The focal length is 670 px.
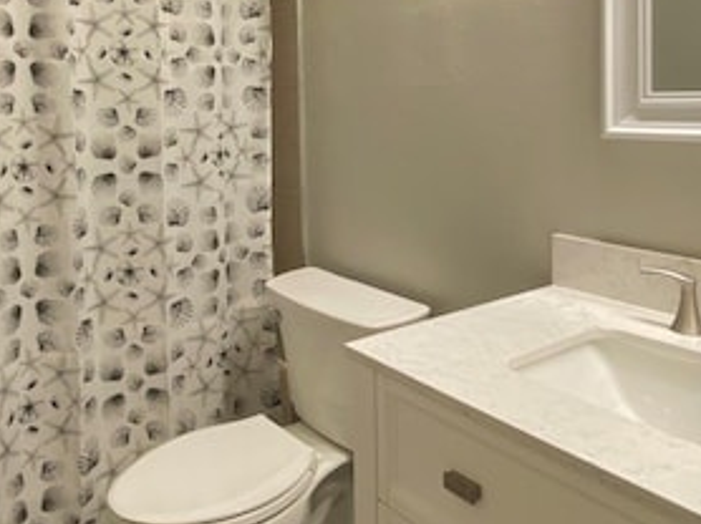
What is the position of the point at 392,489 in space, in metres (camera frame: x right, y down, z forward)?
(0.05, 0.33, 1.12)

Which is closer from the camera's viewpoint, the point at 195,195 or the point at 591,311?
the point at 591,311

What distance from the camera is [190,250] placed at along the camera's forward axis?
1861 mm

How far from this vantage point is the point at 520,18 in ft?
4.39

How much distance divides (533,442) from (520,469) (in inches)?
2.3

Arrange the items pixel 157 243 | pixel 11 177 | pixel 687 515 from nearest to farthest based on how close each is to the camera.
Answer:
pixel 687 515, pixel 11 177, pixel 157 243

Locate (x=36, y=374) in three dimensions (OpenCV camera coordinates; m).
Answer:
(-0.78, 0.26, 1.67)

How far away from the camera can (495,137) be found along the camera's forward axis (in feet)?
4.74

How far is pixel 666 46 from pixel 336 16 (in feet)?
2.87

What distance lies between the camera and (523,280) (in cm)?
147

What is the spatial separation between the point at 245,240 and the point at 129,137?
18.4 inches

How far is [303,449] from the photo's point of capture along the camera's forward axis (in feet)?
5.21

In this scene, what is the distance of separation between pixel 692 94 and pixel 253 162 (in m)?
1.16

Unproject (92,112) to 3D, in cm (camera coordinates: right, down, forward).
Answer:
(-66, -38, 160)

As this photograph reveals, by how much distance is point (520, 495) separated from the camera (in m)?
0.93

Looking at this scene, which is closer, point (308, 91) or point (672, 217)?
point (672, 217)

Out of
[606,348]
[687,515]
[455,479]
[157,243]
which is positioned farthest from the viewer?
[157,243]

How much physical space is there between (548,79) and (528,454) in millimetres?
742

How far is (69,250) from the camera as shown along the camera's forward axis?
1.61 m

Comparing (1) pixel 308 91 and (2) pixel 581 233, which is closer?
(2) pixel 581 233

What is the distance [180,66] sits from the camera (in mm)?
1732

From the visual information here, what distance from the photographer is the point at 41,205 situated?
5.20 feet

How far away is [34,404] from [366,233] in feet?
3.07
